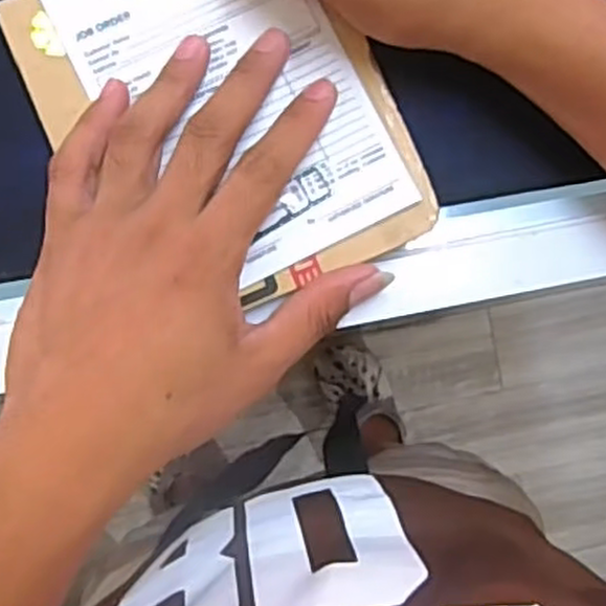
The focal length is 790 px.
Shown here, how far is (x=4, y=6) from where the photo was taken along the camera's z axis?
0.326 meters

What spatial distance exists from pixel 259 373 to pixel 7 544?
108 millimetres

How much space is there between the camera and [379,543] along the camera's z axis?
0.352 meters

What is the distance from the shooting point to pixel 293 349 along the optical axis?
0.316m

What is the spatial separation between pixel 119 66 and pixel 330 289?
12.7 centimetres

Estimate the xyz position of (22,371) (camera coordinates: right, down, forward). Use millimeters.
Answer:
(-108, 25, 310)

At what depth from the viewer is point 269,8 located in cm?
33.4

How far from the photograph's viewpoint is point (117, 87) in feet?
1.051

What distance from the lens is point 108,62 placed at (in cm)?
32.7

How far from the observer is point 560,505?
1.450 metres

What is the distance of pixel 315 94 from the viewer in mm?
323

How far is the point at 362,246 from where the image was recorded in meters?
0.332

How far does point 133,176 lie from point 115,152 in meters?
0.011

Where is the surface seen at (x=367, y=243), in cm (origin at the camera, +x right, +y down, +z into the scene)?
(2.8, -2.6, 33.2)

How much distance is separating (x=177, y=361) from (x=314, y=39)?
0.489 ft

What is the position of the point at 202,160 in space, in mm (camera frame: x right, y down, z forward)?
(-38, -55, 301)

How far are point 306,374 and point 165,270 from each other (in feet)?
3.520

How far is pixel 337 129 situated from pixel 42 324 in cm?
14.3
